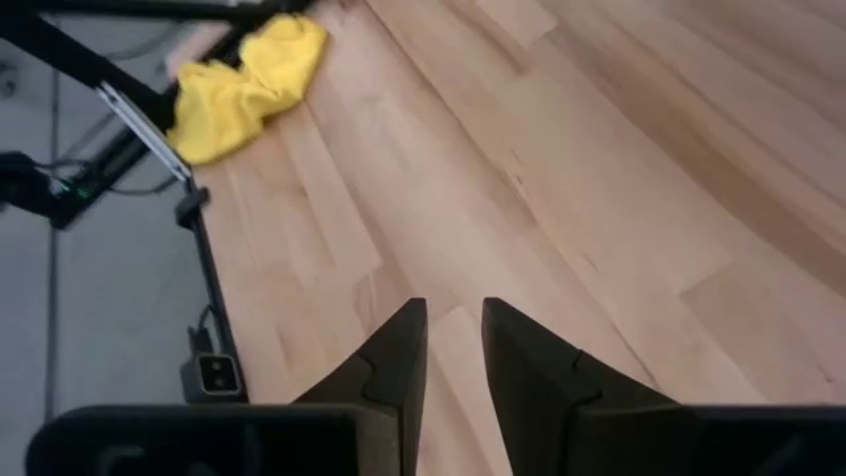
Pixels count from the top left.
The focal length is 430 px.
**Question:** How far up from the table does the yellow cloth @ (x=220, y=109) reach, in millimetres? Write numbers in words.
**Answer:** Sixty millimetres.

